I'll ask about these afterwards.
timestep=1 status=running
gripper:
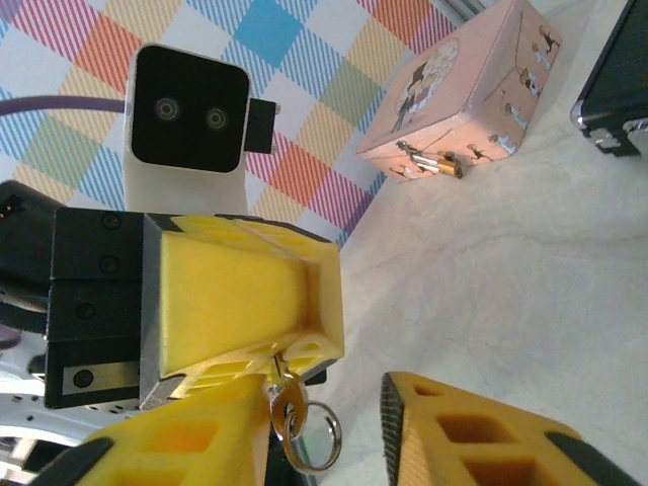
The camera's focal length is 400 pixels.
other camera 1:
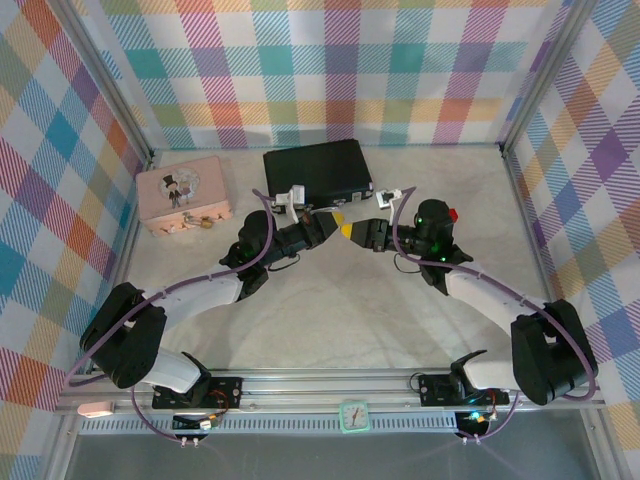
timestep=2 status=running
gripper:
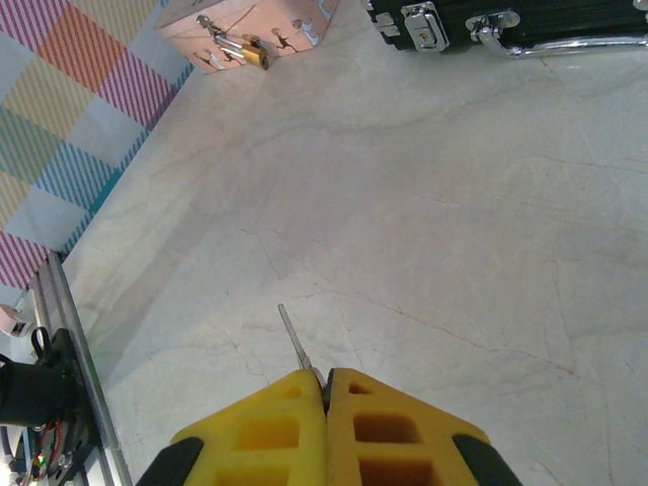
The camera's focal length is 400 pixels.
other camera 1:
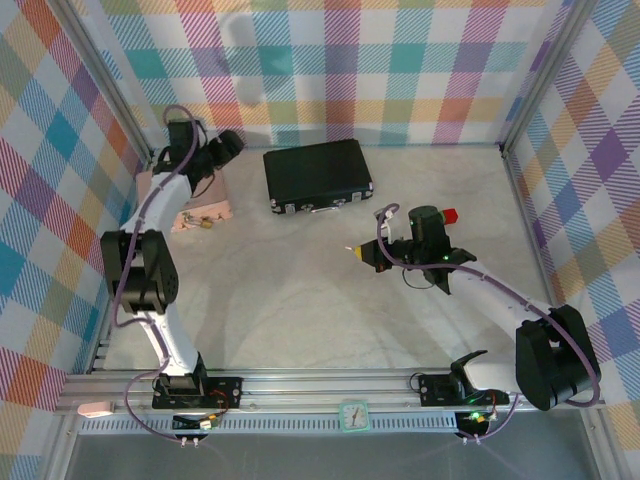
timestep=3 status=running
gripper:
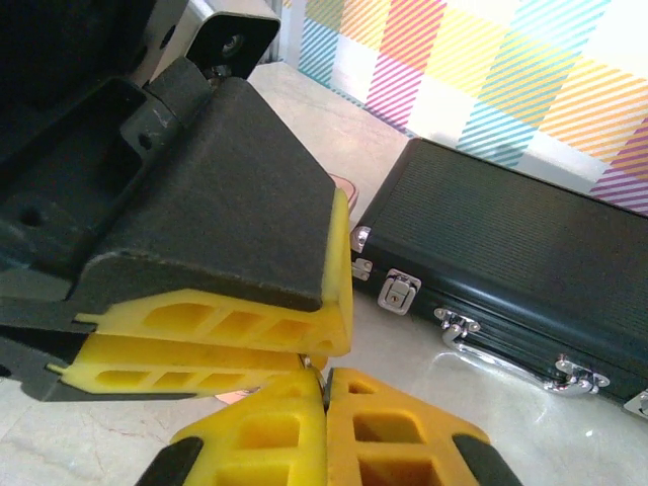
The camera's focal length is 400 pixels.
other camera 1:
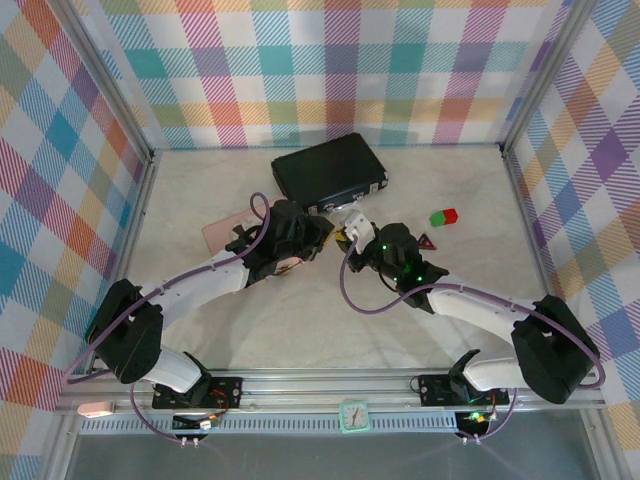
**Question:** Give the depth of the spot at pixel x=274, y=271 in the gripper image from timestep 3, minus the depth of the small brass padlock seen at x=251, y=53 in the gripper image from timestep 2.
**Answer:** -0.391 m

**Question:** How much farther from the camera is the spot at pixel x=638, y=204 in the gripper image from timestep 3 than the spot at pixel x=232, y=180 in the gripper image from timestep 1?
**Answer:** 0.259 m

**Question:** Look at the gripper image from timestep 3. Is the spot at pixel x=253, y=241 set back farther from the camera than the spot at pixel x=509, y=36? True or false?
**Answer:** false

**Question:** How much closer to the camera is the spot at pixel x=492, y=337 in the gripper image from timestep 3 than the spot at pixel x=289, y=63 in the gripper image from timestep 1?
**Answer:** 0.387 m

